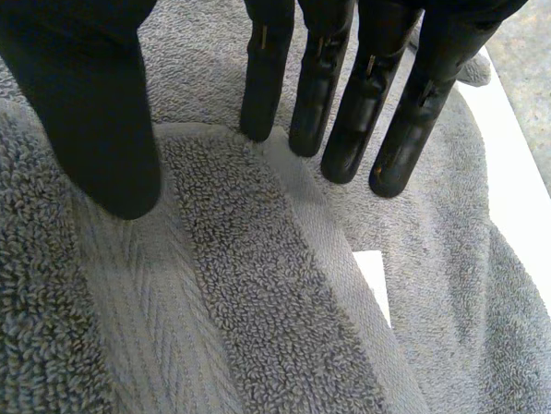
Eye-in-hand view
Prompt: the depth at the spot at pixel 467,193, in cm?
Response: 25.3 cm

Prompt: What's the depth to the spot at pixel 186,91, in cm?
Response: 15.9 cm

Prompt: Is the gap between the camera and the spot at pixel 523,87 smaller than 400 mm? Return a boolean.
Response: false

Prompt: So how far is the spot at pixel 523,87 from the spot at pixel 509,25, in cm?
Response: 11.9 cm

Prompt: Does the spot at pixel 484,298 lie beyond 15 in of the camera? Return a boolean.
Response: false

